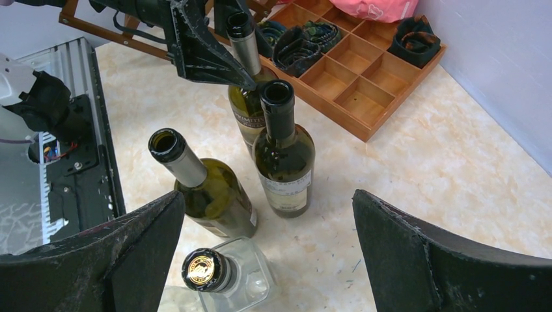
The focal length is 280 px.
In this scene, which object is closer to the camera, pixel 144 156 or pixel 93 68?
pixel 144 156

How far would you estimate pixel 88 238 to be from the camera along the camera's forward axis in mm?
84

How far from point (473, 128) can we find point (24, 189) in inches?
34.48

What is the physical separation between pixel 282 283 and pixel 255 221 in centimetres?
10.5

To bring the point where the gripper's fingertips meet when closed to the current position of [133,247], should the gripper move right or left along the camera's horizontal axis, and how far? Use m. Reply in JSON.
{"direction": "left", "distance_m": 0.044}

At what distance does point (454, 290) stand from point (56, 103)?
24.72 inches

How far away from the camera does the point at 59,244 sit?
81 mm

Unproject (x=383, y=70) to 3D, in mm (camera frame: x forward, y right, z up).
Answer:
(593, 226, 185)

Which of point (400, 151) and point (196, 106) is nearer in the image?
point (400, 151)

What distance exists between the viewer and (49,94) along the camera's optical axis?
48.6 centimetres

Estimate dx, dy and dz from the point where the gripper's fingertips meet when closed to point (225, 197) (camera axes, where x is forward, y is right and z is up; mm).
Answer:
(161, -52, -23)

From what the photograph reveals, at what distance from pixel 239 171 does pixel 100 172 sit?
0.280 m

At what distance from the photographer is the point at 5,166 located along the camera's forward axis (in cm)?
57.3

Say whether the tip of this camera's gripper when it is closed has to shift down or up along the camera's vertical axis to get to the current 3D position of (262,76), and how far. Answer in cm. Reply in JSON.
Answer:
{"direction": "up", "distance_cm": 12.3}

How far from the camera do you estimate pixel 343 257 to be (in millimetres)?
448

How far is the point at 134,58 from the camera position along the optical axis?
68.9cm

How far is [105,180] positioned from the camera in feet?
1.788

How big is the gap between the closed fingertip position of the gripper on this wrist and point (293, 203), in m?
0.257

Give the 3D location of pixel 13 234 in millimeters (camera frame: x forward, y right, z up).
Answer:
(504, -475, -140)

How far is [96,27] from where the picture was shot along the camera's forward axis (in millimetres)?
550

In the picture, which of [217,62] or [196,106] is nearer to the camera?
[217,62]

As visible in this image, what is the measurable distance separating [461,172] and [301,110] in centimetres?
31.3

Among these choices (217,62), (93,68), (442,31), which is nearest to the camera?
(217,62)

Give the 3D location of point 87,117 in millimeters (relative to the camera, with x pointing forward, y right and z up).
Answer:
(613, -415, 88)

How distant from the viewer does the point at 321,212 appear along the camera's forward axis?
48.2cm

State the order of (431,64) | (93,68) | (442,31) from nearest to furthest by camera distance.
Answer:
(431,64), (442,31), (93,68)

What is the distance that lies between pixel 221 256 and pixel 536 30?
559mm
